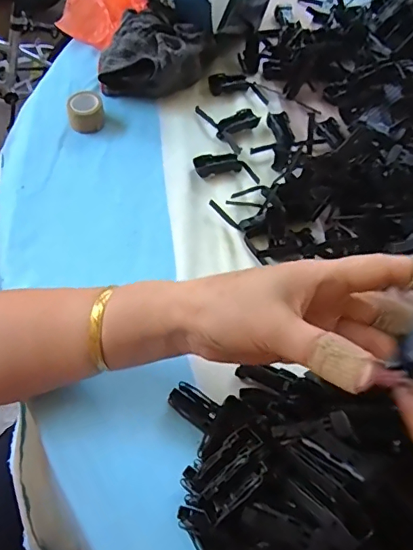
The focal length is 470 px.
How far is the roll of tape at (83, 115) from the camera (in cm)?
49.7
